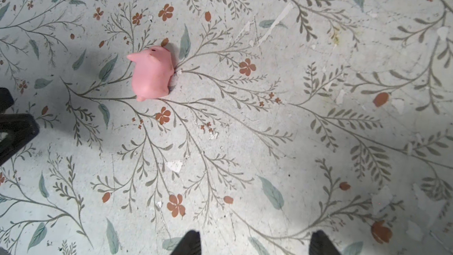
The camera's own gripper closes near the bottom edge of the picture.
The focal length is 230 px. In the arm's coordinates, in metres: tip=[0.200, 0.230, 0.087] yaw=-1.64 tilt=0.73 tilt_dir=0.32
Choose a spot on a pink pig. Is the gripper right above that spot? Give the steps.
Pink pig: pixel (153, 70)
Where the gripper would land: (288, 207)
Error right in the picture ~ -0.103 m
Error up in the picture ~ 0.100 m
Picture right, in the arm's axes = (cos(yaw), sin(yaw)) = (cos(-1.64), sin(-1.64)) = (-0.069, -0.998)
Picture up, in the arm's axes = (-sin(yaw), cos(yaw)) = (0.998, -0.069)
Move = error right * picture right + error up * picture up = -0.103 * (-0.069, -0.998) + 0.100 * (0.998, -0.069) = (0.107, 0.096) m
Target = tip + move = (0.200, 0.230) + (0.107, 0.096) = (0.307, 0.326) m
Length of the move = sqrt(0.107**2 + 0.096**2) = 0.144 m
Lined up (within 0.02 m)? 0.144 >= 0.02, so no
